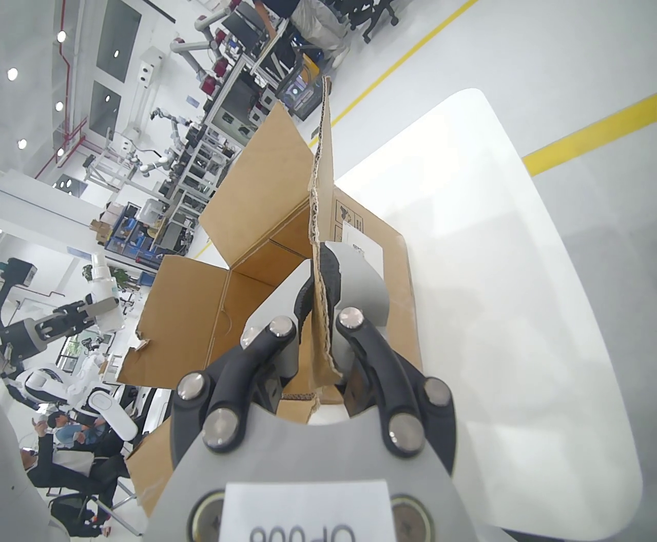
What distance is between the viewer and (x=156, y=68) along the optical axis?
13.836ft

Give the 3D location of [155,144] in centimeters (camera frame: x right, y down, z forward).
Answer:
(-342.8, -254.2, 520.5)

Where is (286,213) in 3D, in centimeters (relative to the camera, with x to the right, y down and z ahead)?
(-4.4, -7.2, 36.8)

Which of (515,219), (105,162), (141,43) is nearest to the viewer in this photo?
(515,219)

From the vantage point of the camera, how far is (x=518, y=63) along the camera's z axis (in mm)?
989

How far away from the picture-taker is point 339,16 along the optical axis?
8.296ft

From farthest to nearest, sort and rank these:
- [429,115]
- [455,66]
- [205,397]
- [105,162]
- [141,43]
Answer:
1. [105,162]
2. [141,43]
3. [455,66]
4. [429,115]
5. [205,397]

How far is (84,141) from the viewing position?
16.852 ft

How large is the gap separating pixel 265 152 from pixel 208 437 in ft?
1.178

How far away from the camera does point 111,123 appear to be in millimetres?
5032

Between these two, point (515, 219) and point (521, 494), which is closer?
point (521, 494)

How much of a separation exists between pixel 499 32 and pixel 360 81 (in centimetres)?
117.4

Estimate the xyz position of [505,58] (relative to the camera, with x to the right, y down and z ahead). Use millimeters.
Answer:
(908, -971, 1052)

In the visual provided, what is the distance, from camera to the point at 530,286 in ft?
0.802

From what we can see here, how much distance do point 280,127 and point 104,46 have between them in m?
6.428

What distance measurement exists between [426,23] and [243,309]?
92.42 inches

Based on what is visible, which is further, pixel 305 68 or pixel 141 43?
pixel 141 43

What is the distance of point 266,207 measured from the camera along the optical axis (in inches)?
15.25

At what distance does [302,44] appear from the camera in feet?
8.581

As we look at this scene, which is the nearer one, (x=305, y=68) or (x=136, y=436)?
(x=136, y=436)

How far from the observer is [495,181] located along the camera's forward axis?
315 mm

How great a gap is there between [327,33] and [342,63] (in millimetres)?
310

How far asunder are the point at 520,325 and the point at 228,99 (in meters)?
4.045
